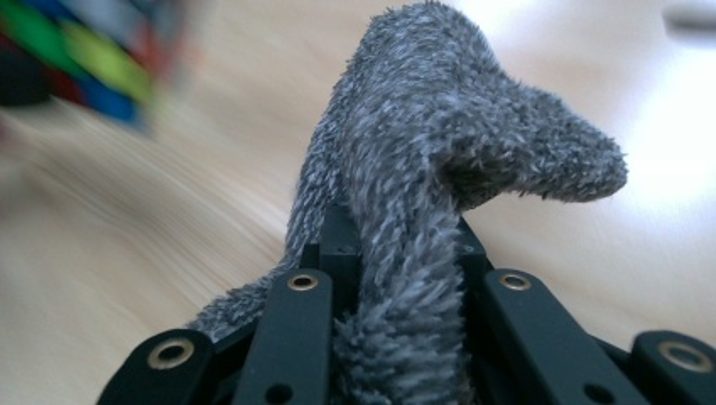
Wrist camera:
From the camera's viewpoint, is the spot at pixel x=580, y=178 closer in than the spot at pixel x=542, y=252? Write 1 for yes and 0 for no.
1

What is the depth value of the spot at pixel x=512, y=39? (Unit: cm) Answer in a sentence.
The spot at pixel x=512, y=39 is at a depth of 30.7 cm.

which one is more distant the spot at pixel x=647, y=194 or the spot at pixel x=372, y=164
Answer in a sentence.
Depth comparison of the spot at pixel x=647, y=194 and the spot at pixel x=372, y=164: the farther is the spot at pixel x=647, y=194.

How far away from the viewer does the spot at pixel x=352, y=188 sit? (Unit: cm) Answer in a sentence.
Relative to the camera, the spot at pixel x=352, y=188 sits at a depth of 8.6 cm.

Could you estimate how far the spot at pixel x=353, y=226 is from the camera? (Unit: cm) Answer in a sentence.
By my estimate, the spot at pixel x=353, y=226 is 8.7 cm from the camera.

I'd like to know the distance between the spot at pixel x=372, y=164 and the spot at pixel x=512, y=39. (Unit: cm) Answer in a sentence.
The 3D distance between the spot at pixel x=372, y=164 and the spot at pixel x=512, y=39 comes to 28.9 cm.

